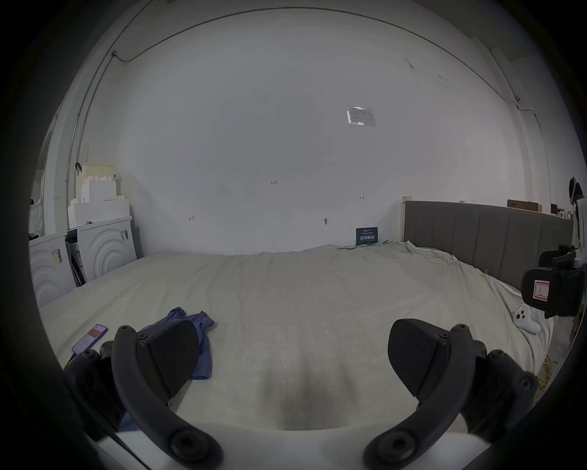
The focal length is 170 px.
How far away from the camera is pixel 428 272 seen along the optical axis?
567mm

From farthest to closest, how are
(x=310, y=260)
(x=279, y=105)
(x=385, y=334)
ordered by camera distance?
(x=279, y=105)
(x=310, y=260)
(x=385, y=334)

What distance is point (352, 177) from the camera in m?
1.123

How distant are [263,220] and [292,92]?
3.246ft

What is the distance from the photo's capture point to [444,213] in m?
0.674

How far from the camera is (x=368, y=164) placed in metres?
1.106

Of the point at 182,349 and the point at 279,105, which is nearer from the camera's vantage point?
the point at 182,349

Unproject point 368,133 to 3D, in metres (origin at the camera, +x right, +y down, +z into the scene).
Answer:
(0.547, -0.756, 1.060)

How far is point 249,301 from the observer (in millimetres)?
528

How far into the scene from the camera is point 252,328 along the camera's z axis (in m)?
0.401

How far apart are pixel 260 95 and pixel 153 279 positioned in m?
1.370

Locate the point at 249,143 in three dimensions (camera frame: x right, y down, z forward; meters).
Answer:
(-0.307, -0.637, 1.067)

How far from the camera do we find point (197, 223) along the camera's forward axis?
1159mm

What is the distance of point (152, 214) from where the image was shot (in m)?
1.133

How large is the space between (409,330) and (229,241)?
4.058 ft

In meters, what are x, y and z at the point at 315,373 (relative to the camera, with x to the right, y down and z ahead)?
(0.042, 0.266, 0.265)

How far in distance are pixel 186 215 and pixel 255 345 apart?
1.161 metres

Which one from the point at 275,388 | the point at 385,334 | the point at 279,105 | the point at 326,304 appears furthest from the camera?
the point at 279,105

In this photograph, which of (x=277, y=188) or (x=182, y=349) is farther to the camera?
(x=277, y=188)

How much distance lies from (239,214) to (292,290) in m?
0.749

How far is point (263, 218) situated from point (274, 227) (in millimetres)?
100

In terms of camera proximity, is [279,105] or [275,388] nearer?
[275,388]

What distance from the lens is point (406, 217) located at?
41.65 inches
